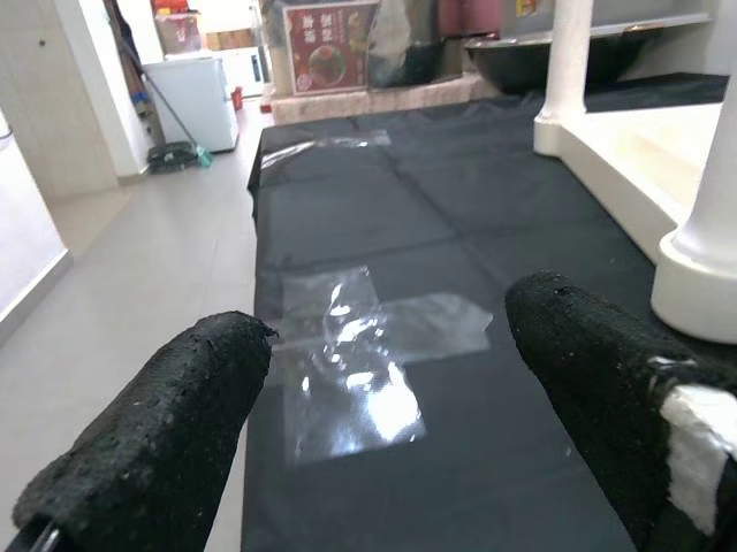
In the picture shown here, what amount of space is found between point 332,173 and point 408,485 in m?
0.394

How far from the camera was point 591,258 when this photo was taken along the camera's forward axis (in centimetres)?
29.5

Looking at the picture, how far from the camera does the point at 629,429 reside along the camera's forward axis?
0.066 m

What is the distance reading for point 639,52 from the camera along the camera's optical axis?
82.5 cm

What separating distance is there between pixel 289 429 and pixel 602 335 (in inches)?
5.88

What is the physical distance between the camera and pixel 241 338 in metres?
0.089

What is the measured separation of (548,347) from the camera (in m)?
0.085

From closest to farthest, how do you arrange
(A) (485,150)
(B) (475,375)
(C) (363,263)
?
(B) (475,375) → (C) (363,263) → (A) (485,150)

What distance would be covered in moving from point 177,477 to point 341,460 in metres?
0.121

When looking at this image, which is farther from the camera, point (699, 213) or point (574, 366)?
point (699, 213)

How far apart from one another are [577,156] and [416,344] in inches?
11.55

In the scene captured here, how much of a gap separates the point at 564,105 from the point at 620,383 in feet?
1.572

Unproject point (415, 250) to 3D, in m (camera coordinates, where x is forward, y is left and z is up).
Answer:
(0.326, -0.027, 0.017)

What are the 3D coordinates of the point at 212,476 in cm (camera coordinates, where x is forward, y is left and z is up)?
(7.4, 2.6, -3.2)

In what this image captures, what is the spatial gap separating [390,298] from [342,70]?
0.981 m

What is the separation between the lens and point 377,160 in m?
0.532

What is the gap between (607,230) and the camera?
32.8 centimetres

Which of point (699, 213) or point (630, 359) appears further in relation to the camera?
point (699, 213)

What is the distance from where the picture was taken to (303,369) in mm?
224

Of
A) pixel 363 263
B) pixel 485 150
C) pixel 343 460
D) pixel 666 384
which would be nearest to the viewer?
pixel 666 384

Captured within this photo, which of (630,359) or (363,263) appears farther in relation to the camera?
(363,263)

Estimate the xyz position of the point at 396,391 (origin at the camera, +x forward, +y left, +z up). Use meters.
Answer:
(0.205, -0.009, -0.051)

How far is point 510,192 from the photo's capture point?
0.407 metres
